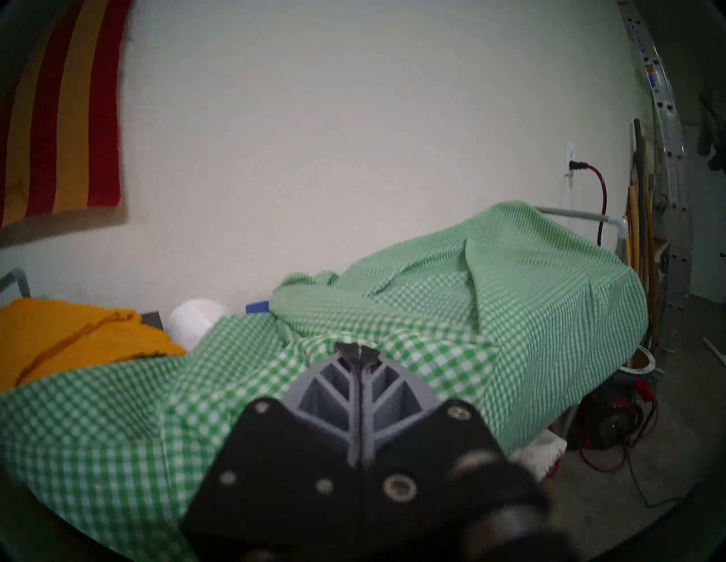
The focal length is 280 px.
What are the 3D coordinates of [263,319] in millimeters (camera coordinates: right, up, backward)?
(-90, -37, -250)

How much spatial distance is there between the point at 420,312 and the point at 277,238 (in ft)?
0.902

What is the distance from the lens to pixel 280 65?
368 millimetres

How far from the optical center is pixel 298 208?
1.441 feet

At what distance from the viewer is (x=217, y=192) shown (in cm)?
37.7

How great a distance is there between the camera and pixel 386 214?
520 millimetres

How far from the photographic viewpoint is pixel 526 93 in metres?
0.628

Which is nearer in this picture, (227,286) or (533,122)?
(227,286)

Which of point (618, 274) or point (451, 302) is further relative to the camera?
point (618, 274)

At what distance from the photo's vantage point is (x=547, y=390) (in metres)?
0.262

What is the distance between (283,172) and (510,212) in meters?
0.468

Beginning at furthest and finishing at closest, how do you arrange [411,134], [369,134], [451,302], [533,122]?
[533,122] → [411,134] → [369,134] → [451,302]

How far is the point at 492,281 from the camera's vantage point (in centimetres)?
25.6

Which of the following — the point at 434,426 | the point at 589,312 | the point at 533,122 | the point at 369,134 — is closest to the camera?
the point at 434,426

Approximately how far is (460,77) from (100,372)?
0.712 meters

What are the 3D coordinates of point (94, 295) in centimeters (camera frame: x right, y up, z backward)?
(-37.1, -2.3, -32.4)

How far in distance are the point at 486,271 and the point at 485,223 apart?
1.182ft

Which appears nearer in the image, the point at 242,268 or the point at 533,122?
the point at 242,268

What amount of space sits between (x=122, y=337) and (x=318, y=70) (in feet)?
1.451

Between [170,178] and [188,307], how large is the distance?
17.7cm

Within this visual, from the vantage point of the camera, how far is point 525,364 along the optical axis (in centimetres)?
19.6

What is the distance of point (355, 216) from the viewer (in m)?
0.490

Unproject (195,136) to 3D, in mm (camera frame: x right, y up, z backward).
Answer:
(-226, 195, -344)
